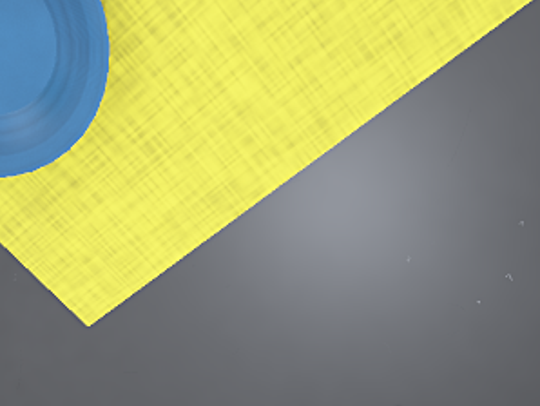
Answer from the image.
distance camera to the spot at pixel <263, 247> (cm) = 37.6
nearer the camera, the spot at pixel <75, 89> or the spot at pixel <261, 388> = spot at pixel <75, 89>
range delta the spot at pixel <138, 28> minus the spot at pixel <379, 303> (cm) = -6.9
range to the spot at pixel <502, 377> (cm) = 41.8
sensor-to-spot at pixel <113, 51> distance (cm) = 32.9
